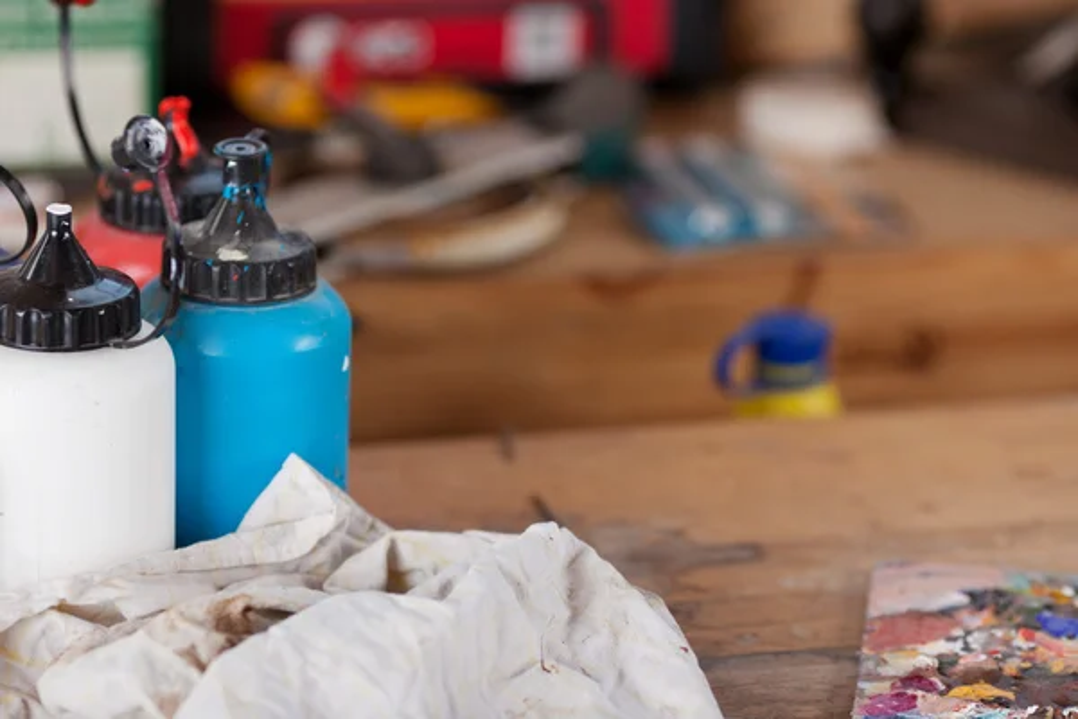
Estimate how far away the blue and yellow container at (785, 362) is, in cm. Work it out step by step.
Edge pixels: (713, 363), (830, 363)
Real span ≈ 7.0 cm
Span in the image = 830 - 713 = 117 px
Focal length ≈ 3280 px
Depth = focal length · real span / span in the image = 3280 · 7.0 / 117 = 196.2 cm
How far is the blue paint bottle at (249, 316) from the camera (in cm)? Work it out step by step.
Edge pixels: (226, 138), (244, 515)
Real span ≈ 16.4 cm
Span in the image = √((244 - 226)² + (515 - 138)²) = 377 px
Depth = focal length · real span / span in the image = 3280 · 16.4 / 377 = 142.7 cm
